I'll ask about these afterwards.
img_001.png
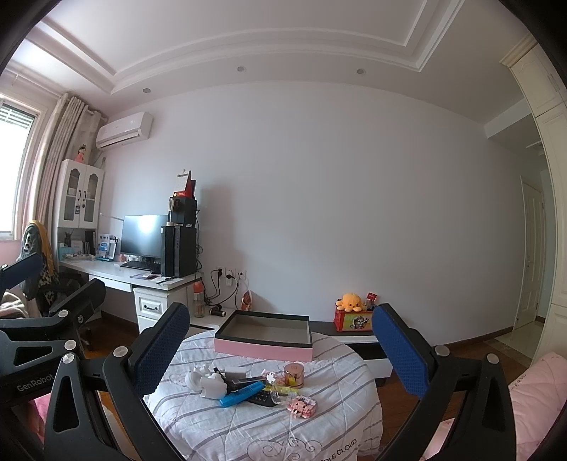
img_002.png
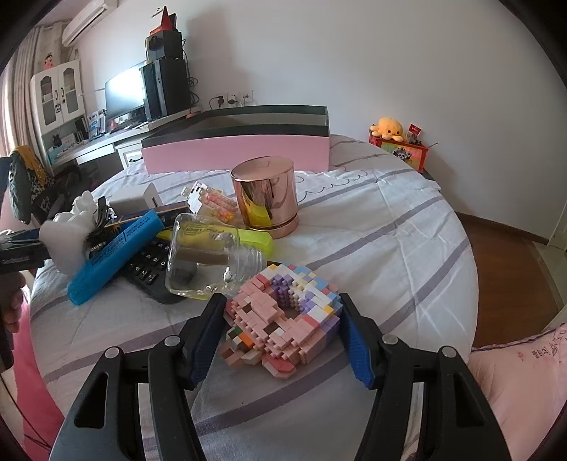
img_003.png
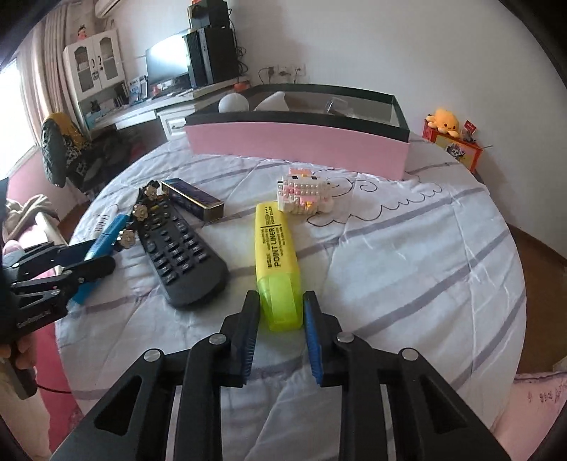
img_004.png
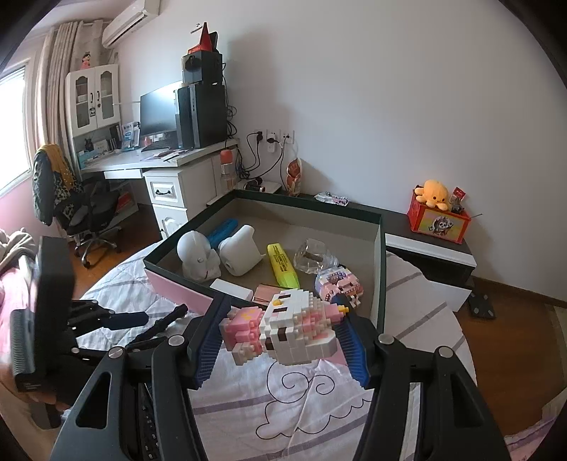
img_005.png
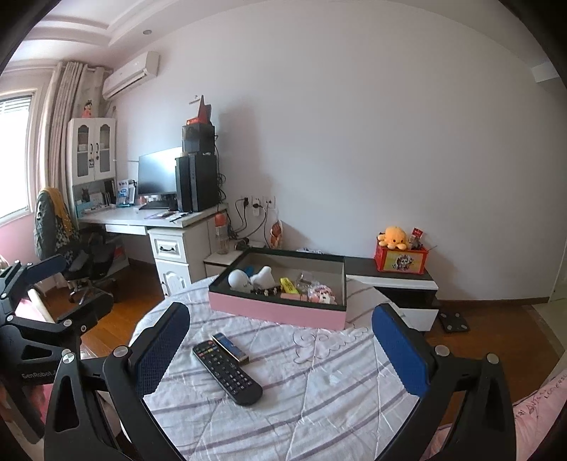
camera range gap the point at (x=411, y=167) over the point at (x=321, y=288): 0.70 m
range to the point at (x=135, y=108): 1.52 m
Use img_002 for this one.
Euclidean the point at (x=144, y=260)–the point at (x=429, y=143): 1.54 m
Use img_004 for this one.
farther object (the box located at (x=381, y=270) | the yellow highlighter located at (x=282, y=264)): the yellow highlighter
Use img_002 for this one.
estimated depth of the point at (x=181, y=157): 0.27 m
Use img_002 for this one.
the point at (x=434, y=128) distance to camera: 0.97 m
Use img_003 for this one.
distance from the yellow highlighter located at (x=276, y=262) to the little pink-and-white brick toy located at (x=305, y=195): 0.06 m
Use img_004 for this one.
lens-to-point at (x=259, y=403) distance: 0.16 m
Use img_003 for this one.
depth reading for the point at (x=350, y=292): 0.12 m
